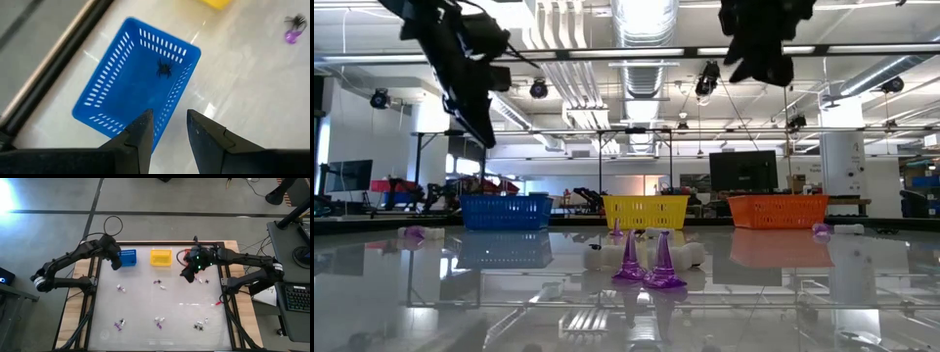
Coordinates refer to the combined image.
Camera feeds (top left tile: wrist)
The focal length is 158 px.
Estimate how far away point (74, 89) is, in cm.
26.1
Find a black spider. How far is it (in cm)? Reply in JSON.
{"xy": [164, 68], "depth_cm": 25.5}
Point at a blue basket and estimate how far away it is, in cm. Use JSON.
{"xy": [138, 87], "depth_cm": 25.5}
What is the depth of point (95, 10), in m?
0.266
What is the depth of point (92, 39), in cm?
27.4
